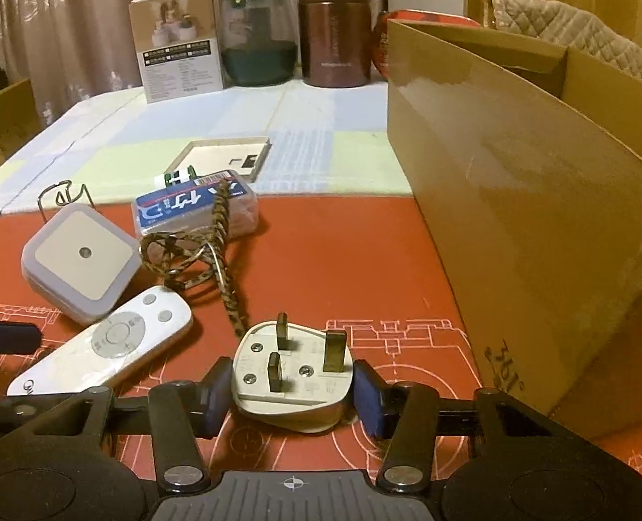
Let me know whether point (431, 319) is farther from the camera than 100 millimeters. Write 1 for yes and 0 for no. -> 1
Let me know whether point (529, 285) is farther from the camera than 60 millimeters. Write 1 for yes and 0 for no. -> 1
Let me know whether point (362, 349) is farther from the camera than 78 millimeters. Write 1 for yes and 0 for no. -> 1
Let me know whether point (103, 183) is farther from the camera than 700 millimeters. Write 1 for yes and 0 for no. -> 0
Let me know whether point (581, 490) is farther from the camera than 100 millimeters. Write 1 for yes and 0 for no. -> 0
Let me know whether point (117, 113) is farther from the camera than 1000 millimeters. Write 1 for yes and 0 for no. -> 0
